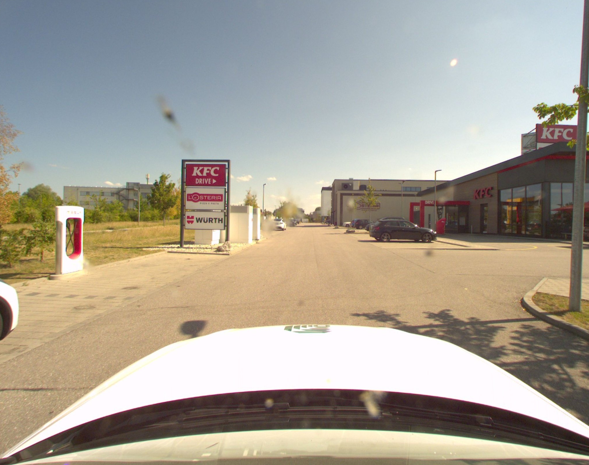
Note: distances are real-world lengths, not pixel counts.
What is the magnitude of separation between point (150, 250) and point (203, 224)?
2.58m

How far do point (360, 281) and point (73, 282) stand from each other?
684 centimetres

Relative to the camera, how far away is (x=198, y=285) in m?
6.70

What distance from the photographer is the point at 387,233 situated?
57.1 feet

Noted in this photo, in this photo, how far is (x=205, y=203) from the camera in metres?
13.9

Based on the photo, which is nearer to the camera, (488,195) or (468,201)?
(488,195)

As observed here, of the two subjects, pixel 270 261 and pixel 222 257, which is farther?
pixel 222 257

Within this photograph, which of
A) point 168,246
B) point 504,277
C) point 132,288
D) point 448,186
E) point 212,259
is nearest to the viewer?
point 132,288

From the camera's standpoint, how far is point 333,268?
8673 mm

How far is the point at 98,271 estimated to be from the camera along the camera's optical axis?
829 centimetres

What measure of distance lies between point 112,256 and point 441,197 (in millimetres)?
36317

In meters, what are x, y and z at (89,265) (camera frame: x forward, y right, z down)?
(8.99, -6.33, 1.00)

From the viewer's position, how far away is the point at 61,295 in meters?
5.84

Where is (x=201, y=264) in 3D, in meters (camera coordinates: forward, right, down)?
(9.92, -3.21, 1.09)

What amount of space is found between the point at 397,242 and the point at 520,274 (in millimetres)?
9304

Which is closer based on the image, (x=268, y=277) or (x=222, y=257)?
(x=268, y=277)

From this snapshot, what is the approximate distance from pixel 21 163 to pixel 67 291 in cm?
2304

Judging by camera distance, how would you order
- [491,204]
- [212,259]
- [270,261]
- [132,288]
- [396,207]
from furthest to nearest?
1. [396,207]
2. [491,204]
3. [212,259]
4. [270,261]
5. [132,288]

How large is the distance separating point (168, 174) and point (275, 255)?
74.8 ft

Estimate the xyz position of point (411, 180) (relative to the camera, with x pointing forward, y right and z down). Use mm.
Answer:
(56332, 24016, -10494)

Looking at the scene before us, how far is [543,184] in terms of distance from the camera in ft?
64.9

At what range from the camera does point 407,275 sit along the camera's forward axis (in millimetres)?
7416

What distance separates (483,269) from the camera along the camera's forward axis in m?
8.33
